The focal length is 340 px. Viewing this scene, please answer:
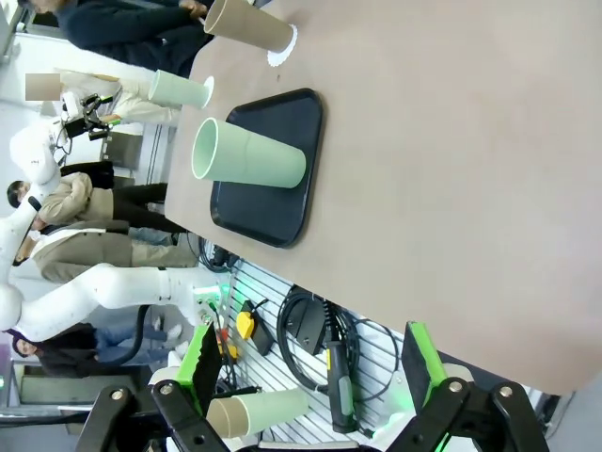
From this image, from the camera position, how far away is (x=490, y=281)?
0.980 ft

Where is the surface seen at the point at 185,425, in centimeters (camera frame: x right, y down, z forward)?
(-3.3, 5.3, 8.2)

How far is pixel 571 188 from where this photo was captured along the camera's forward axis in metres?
0.239

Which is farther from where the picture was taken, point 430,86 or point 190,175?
point 190,175

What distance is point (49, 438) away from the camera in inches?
114.83

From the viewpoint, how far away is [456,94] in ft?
1.099

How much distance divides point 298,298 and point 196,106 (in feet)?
2.029

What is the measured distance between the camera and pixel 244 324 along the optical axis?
33.76 inches

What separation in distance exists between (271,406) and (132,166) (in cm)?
402.0

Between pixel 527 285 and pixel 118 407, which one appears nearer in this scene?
pixel 118 407

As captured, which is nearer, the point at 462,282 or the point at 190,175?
the point at 462,282

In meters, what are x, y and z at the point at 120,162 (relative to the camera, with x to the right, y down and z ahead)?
(-2.247, -0.898, 3.761)

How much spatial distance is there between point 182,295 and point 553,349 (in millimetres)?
918

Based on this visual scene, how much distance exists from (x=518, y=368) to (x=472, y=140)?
236mm

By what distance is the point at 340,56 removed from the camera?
0.485 meters

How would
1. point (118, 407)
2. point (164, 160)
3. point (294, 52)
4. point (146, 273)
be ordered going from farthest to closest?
point (164, 160) → point (146, 273) → point (294, 52) → point (118, 407)

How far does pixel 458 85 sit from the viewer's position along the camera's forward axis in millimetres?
333

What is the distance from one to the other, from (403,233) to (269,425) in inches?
19.60

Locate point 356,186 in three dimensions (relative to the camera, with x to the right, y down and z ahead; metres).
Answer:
(0.072, -0.063, 0.444)

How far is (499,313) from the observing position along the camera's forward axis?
287 millimetres

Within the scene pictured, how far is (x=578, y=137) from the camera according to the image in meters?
0.230

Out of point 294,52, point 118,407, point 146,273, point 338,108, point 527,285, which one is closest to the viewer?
point 118,407
